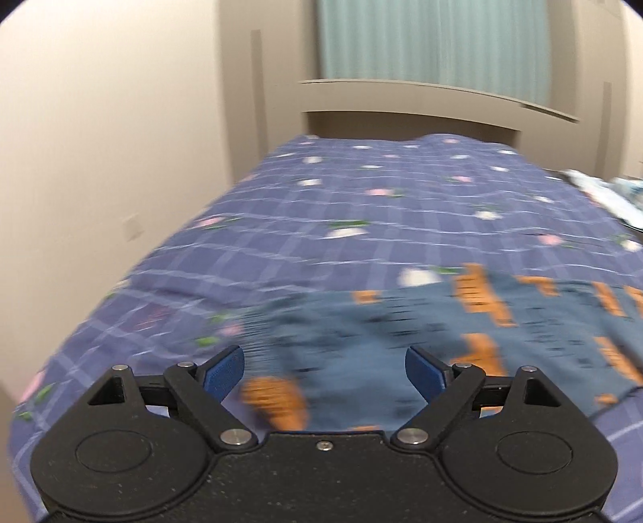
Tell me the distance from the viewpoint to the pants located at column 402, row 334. Looks like 266 millimetres.
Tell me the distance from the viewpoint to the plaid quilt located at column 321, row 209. Looks like 523 millimetres.
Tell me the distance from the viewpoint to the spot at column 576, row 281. Looks like 299 millimetres.
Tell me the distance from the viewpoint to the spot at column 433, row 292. Looks like 310 millimetres.
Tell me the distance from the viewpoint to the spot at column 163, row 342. Looks like 262 millimetres.
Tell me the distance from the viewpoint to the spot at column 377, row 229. Looks like 454 millimetres.
